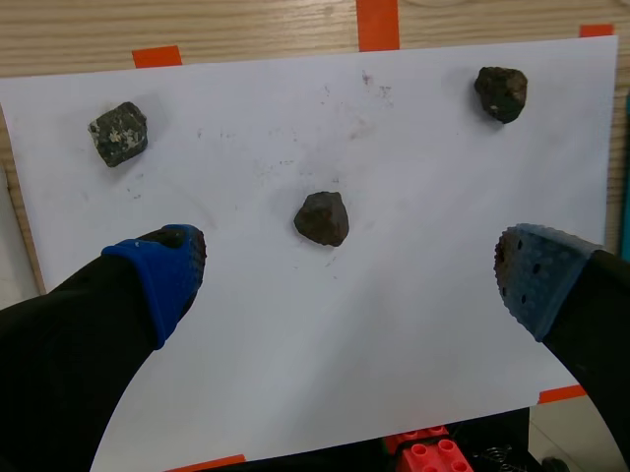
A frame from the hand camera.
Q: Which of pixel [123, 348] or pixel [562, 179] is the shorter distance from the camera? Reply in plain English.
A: Looking at pixel [123, 348] and pixel [562, 179], the camera sits closer to pixel [123, 348].
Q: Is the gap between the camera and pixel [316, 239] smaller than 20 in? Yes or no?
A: Yes
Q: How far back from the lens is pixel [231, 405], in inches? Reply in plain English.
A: The distance from the camera to pixel [231, 405] is 8.2 in.
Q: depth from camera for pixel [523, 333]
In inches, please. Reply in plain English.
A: Pixel [523, 333] sits 9.0 in from the camera.
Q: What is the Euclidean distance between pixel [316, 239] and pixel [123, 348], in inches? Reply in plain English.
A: Going straight from pixel [316, 239] to pixel [123, 348] covers 4.5 in.
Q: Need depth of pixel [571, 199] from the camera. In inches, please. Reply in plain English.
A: From where the picture was taken, pixel [571, 199] is about 8.4 in away.
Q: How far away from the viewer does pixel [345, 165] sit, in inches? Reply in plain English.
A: Looking through the camera, pixel [345, 165] is about 7.6 in away.
